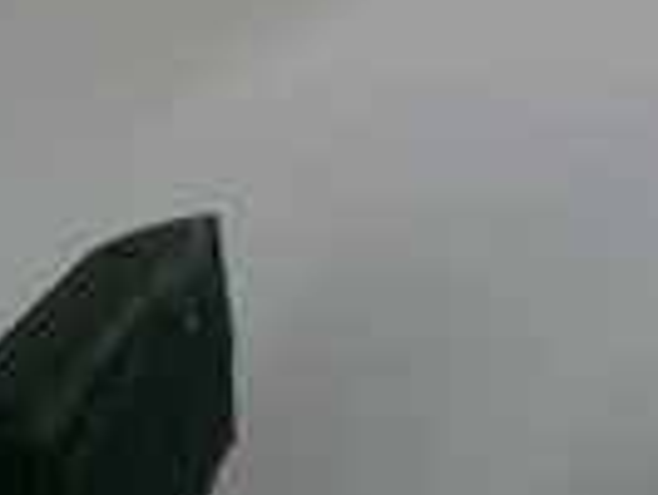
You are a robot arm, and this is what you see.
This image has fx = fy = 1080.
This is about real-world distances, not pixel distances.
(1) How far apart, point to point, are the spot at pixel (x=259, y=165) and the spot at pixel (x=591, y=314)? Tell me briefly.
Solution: About 0.073 m, straight-line.
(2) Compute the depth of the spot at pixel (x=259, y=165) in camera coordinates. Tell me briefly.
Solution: Depth: 0.220 m.
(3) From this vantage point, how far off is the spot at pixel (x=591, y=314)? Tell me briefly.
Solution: Close to 0.195 m.
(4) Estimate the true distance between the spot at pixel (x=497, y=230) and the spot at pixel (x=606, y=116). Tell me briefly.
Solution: Around 0.038 m.
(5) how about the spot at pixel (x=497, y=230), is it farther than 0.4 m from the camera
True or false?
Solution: false
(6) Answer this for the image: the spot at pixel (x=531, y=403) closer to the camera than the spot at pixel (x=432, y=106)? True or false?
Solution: true
